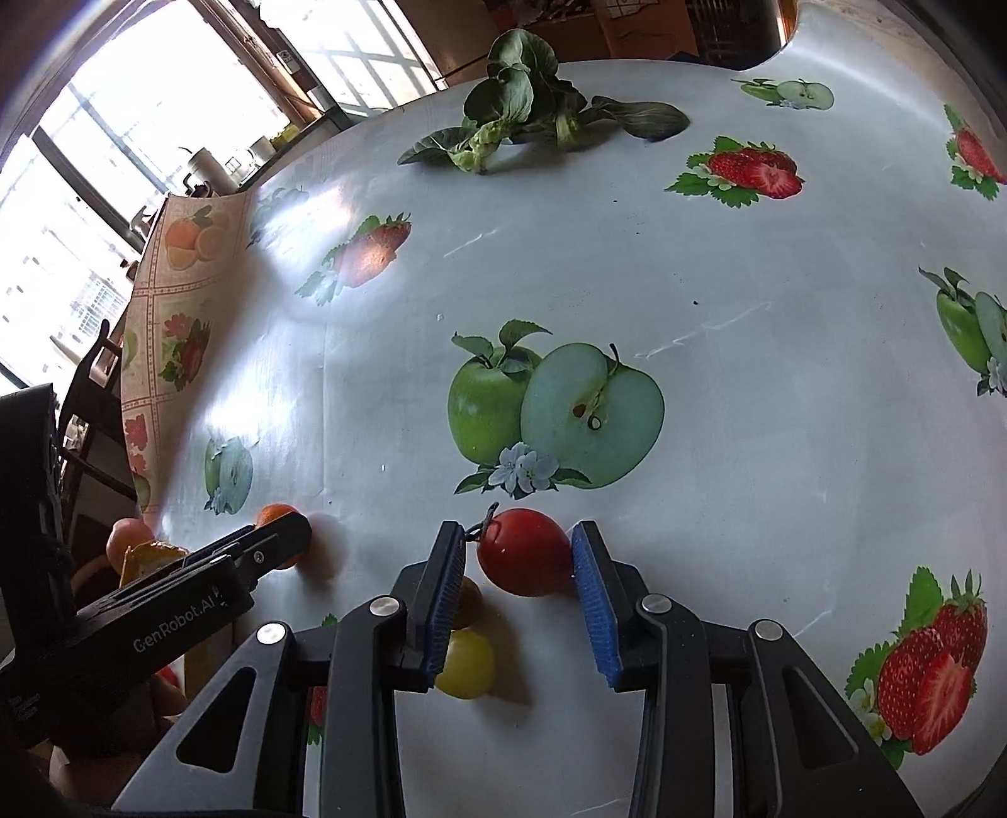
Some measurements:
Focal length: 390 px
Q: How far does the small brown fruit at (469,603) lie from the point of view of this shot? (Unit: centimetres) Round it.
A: 13 centimetres
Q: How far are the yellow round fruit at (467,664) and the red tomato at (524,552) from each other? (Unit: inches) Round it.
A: 2 inches
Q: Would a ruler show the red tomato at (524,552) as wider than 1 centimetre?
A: yes
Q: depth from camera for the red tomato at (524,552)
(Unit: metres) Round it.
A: 0.11 metres
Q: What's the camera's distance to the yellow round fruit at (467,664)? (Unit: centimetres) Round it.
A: 11 centimetres
